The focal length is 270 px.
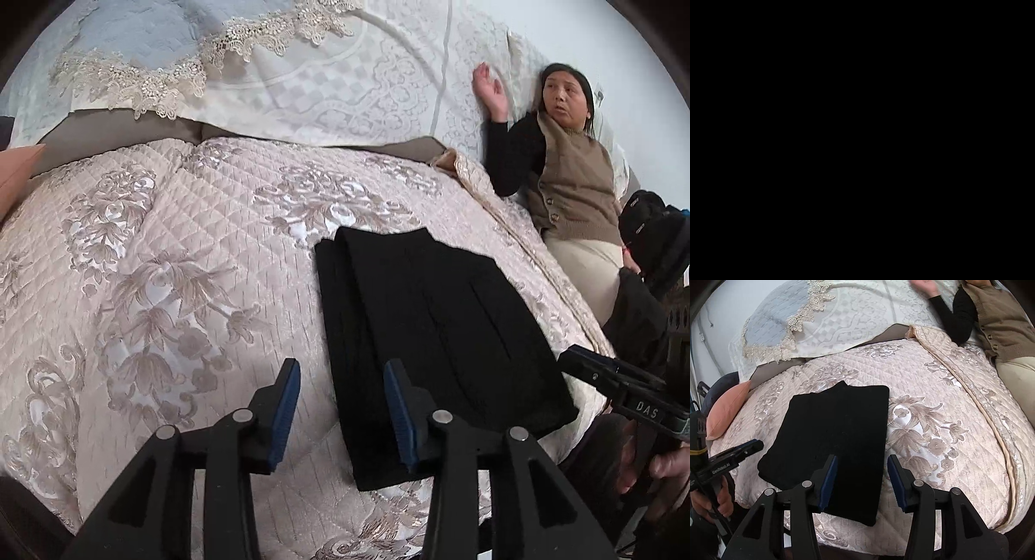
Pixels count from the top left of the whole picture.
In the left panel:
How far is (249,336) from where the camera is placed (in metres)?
0.170

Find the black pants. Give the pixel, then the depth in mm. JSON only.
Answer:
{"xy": [426, 326], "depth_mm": 181}

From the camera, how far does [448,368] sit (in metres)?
0.162

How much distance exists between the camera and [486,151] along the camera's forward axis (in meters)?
0.508

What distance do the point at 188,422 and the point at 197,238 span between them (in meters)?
0.173

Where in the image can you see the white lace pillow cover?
(345, 77)

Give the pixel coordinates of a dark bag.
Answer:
(650, 233)

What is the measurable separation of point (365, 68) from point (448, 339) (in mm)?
507

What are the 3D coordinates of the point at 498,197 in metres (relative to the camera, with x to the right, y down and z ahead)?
(0.362, -0.228, 0.507)

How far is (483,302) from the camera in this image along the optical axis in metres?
0.215

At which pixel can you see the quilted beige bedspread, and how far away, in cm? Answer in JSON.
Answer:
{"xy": [172, 267], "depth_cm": 19.6}

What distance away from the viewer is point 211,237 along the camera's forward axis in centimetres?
23.1

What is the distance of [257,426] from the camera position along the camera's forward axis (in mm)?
73

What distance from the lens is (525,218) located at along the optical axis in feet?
1.759

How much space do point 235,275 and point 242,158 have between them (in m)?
0.266

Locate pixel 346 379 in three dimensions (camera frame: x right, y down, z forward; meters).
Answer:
(0.004, 0.050, 0.153)

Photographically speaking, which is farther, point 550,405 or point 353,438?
point 550,405

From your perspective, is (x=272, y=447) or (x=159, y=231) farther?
(x=159, y=231)

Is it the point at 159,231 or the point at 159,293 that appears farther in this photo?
the point at 159,231

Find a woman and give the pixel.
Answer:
(569, 172)

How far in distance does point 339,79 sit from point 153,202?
38.8cm

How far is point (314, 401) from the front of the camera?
152mm
